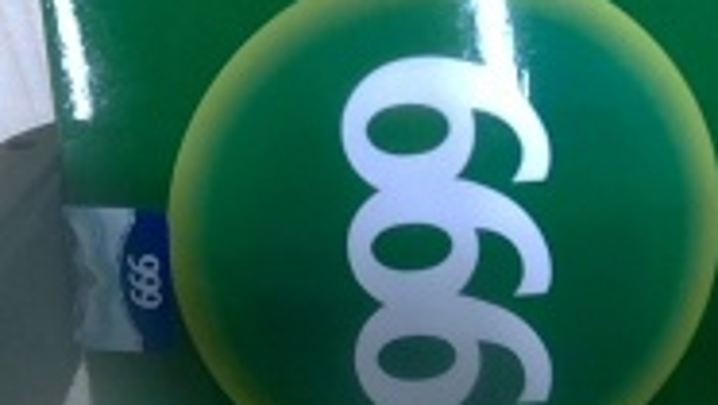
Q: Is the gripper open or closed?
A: Can't tell, no gripper is clearly visible.
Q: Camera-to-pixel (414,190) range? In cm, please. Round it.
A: 8cm
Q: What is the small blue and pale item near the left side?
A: It looks like a small packet or box with 999 or 666 printed on it.
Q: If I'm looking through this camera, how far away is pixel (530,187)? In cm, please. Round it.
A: 8cm
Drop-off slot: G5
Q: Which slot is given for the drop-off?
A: The drop-off slot is G5.
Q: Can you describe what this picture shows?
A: A close view of a shiny green surface with a yellow-edged circle and large white numerals turned sideways, with a small blue and pale item at the left.
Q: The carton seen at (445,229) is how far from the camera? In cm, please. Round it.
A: 8cm
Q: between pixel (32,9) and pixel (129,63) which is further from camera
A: Pixel (32,9)
